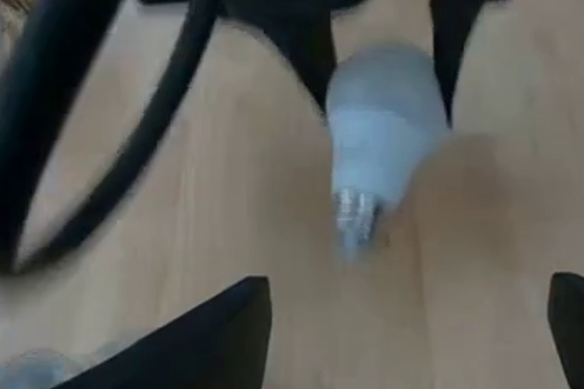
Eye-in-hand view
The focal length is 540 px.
Verify: width of the lightbulb > 1.5 inches? (Y/N)
=> Y
If I'm looking through this camera, how far away is the lightbulb, in inches?
=> 8.9
How far does the lightbulb extend at its longest, in inches?
=> 2.8
